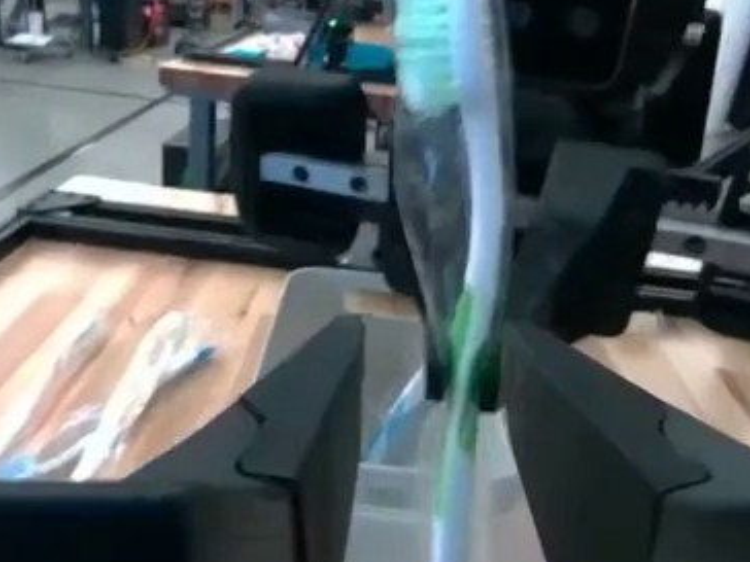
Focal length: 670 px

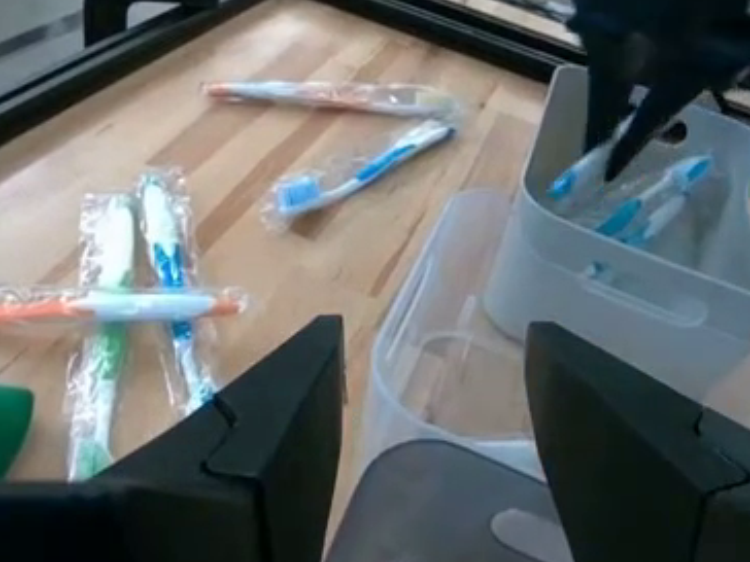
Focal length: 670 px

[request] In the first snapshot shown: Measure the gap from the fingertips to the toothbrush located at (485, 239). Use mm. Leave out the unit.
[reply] 33
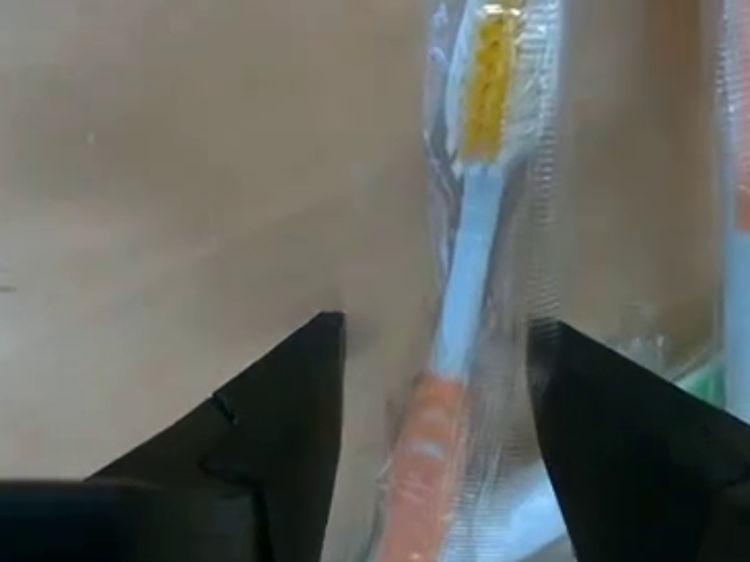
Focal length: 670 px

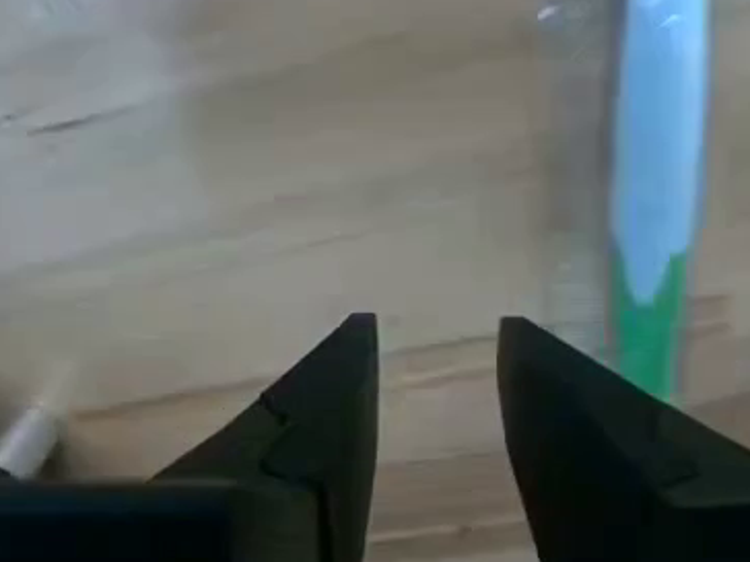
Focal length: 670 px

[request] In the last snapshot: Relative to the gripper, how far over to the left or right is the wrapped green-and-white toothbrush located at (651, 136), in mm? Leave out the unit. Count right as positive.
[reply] 34
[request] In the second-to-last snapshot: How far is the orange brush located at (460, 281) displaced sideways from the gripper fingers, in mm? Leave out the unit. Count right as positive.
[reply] 3
